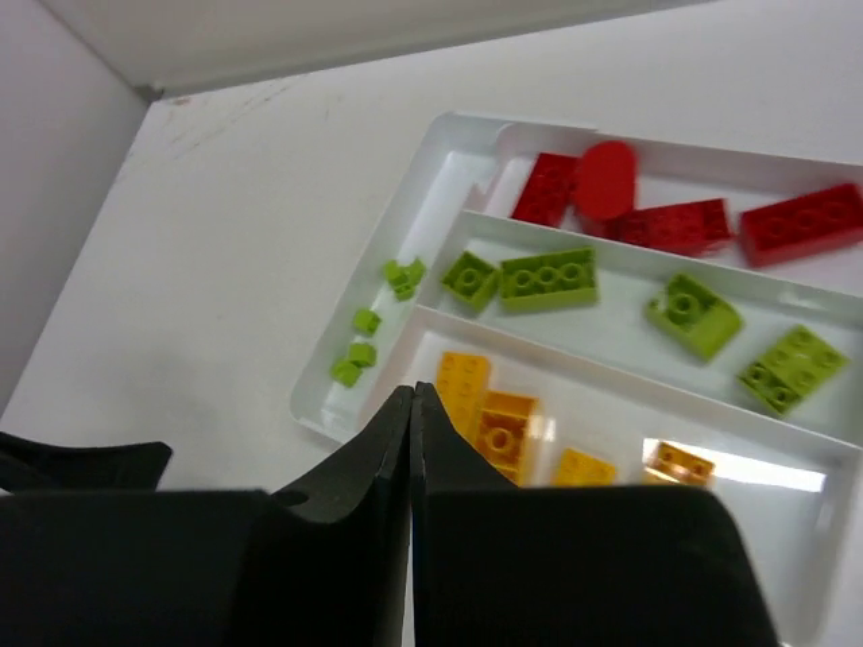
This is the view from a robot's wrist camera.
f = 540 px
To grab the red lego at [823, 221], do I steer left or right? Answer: right
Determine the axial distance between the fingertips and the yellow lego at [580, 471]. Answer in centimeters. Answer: around 4.9 cm
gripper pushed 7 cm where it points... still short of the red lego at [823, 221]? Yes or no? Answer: yes
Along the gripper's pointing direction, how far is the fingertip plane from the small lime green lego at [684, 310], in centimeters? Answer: around 13.0 cm
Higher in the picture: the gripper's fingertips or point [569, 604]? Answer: the gripper's fingertips
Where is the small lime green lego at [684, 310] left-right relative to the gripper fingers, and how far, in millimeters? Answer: 156 mm right
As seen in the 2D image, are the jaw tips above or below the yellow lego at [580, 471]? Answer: above
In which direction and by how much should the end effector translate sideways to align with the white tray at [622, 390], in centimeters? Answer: 12.0 cm right
